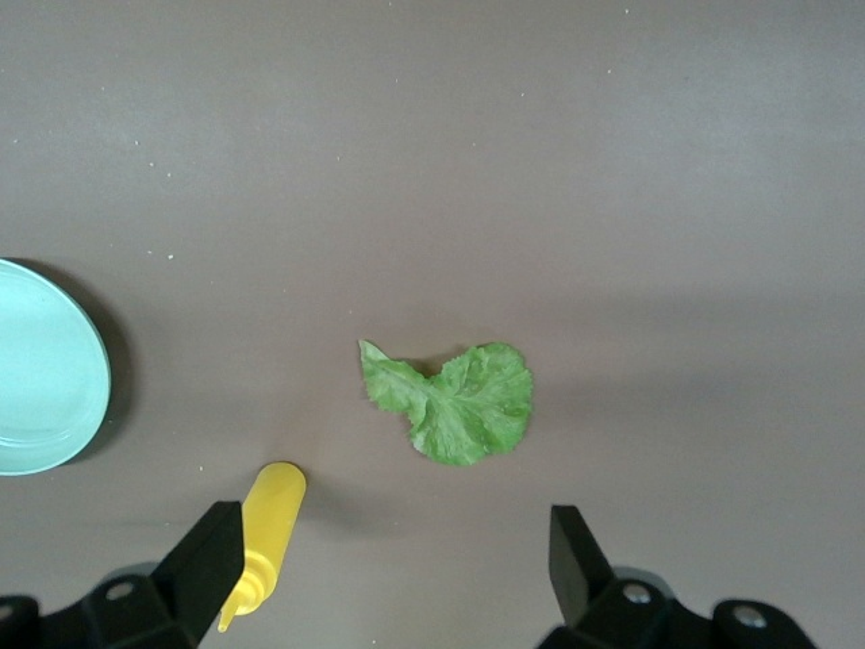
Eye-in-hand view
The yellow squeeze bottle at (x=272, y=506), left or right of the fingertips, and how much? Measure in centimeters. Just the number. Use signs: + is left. +12.3
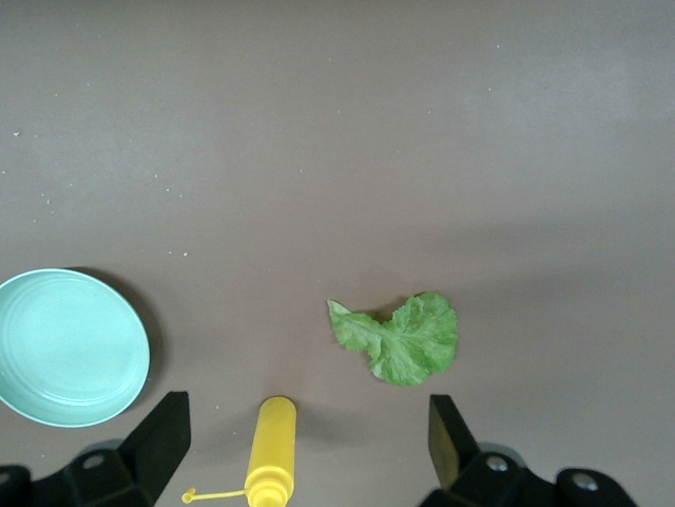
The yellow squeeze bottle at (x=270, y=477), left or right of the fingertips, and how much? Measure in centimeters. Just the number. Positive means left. +5.4
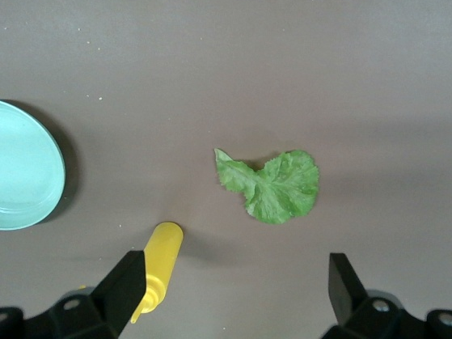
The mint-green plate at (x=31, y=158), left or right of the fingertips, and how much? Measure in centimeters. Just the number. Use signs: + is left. +32.8
